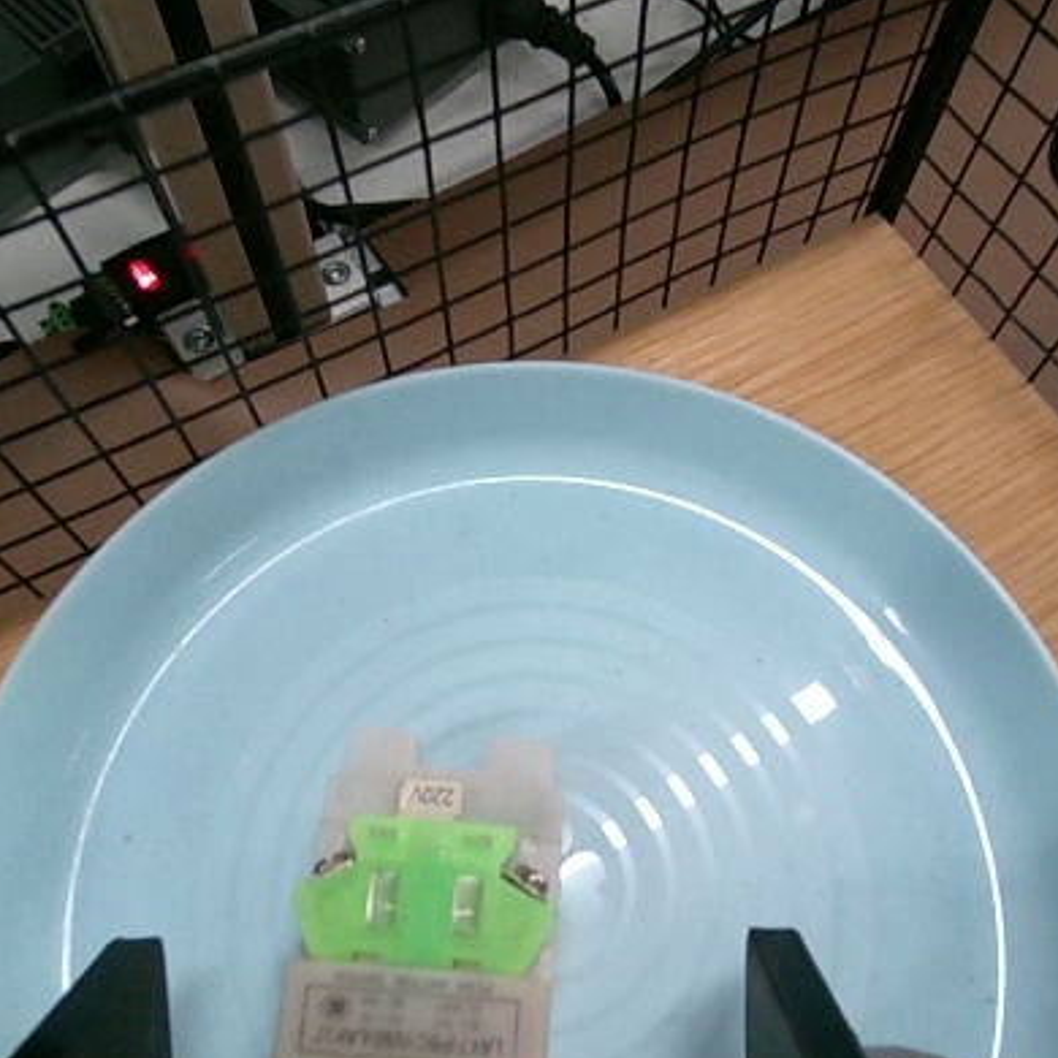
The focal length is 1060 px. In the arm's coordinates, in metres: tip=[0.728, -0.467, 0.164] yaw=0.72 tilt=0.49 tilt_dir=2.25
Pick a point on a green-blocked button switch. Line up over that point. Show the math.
Green-blocked button switch: pixel (416, 950)
Going straight down, the gripper lands at: (460, 962)
Offset right in the picture ≈ -0.004 m
Offset up in the picture ≈ 0.001 m
Picture right, in the arm's axes = (cos(yaw), sin(yaw)) = (cos(0.72), sin(0.72)) = (0.752, 0.659)
Picture up, in the arm's axes = (-sin(yaw), cos(yaw)) = (-0.659, 0.752)
Move = offset right · picture right + offset up · picture up = -0.004 · (0.752, 0.659) + 0.001 · (-0.659, 0.752) = (-0.004, -0.002) m
Target = tip + move = (0.728, -0.467) + (-0.004, -0.002) = (0.724, -0.469) m
Length of the move = √((-0.004)² + (-0.002)²) = 0.004 m
Already lined up (within 0.02 m)? 0.004 < 0.02, so yes
